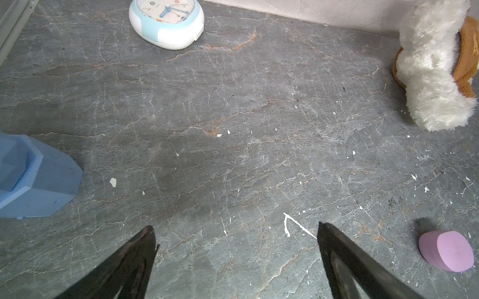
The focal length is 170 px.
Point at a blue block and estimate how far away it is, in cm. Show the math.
Pixel: (47, 186)
Edge pixels: (41, 142), (41, 216)
Size in pixels = 216 − 142 = 74 px
Actual size ≈ 6.4 cm
Depth = focal length × actual size ÷ size in pixels = 170 × 6.4 ÷ 74 = 14.7 cm
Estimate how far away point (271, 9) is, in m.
0.367
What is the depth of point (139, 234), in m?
0.082
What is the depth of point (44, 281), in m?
0.146
